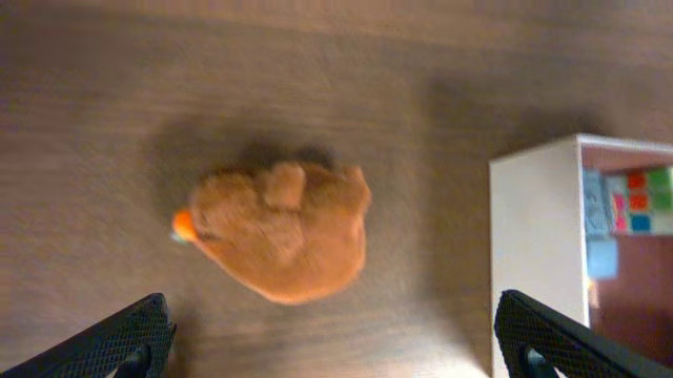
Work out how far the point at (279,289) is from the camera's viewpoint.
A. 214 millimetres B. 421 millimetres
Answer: A.
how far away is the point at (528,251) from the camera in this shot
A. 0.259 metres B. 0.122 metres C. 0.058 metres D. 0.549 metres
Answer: A.
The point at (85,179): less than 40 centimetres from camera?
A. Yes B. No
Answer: A.
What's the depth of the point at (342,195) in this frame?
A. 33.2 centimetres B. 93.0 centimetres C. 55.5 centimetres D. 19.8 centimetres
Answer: D.
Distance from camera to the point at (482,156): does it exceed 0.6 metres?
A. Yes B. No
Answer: B.
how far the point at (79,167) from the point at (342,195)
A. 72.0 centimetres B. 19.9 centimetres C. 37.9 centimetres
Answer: B.
